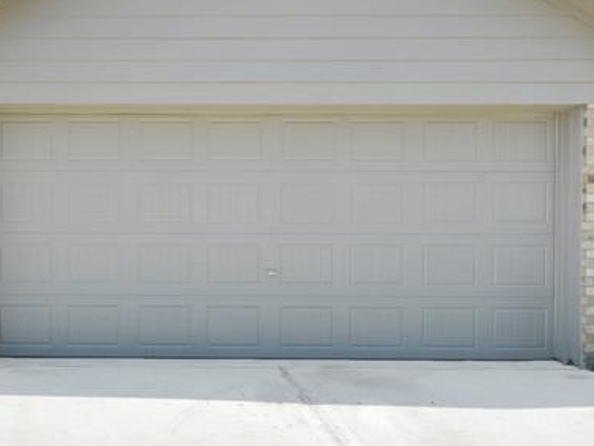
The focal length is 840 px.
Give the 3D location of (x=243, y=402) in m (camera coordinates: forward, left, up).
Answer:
(6.74, 0.45, -1.43)

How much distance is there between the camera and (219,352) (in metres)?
8.22

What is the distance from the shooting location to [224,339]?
8.22 meters

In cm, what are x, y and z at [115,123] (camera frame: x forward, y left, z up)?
(795, 175, 97)

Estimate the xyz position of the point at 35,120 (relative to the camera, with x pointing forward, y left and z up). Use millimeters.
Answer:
(7750, 2511, 996)

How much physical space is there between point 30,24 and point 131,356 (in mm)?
3321

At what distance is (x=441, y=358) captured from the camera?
28.6 feet

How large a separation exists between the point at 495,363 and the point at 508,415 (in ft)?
5.93

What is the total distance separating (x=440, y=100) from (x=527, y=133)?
106 cm

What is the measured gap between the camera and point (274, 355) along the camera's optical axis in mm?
8343

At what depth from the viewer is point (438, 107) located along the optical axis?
844cm

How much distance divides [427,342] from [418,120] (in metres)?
2.16

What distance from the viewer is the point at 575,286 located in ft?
28.5

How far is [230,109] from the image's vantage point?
805cm

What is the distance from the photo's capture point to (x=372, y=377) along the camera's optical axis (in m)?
7.82

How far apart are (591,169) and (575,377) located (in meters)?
1.92

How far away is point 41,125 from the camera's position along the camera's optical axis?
25.5 feet
